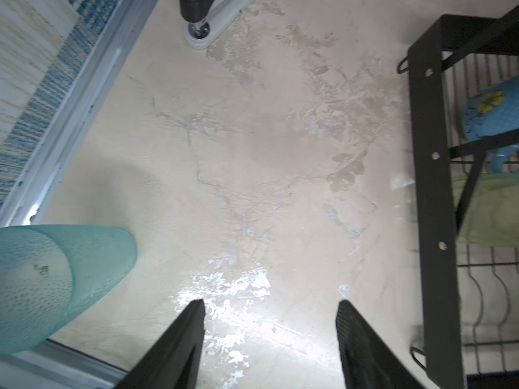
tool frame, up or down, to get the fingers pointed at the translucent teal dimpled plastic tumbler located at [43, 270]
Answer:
Down
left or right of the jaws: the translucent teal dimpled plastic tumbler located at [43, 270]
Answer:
Left
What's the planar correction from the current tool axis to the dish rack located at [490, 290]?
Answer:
Right: 11.9 inches, then down: 6.5 inches
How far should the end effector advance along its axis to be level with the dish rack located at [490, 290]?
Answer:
5.7 inches
